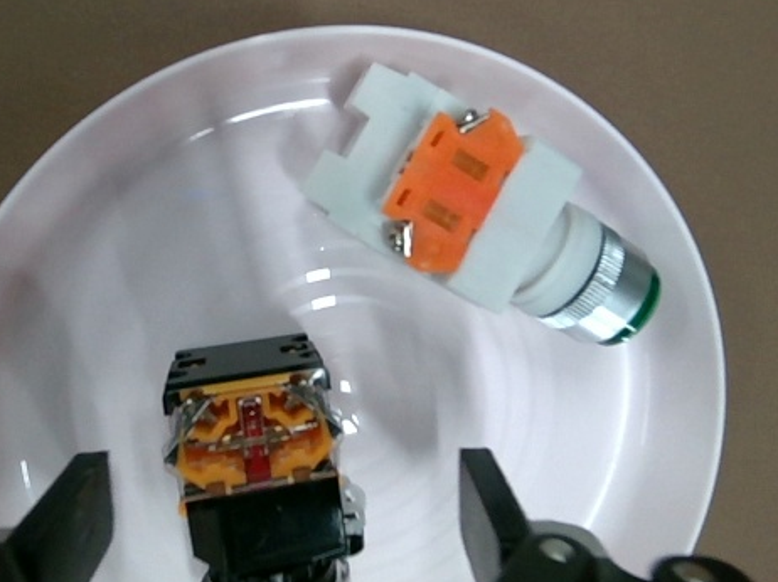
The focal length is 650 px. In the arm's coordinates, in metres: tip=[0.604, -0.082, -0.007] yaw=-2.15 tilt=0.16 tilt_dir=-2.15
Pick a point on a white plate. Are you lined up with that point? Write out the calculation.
White plate: pixel (160, 234)
Spot straight below the gripper: (284, 466)
Offset right in the image ≈ -0.026 m
Offset up in the image ≈ 0.060 m
Image right, in the arm's axes = (cos(yaw), sin(yaw)) = (cos(-2.15), sin(-2.15)) = (-0.547, -0.837)
Image up, in the arm's axes = (-sin(yaw), cos(yaw)) = (0.837, -0.547)
Move = offset right * image right + offset up * image up = -0.026 * (-0.547, -0.837) + 0.060 * (0.837, -0.547) = (0.064, -0.011) m
New position = tip + move = (0.604, -0.082) + (0.064, -0.011) = (0.668, -0.093) m
Distance to move = sqrt(0.064^2 + (-0.011)^2) = 0.065 m
Lined up (within 0.02 m)? 0.065 >= 0.02, so no
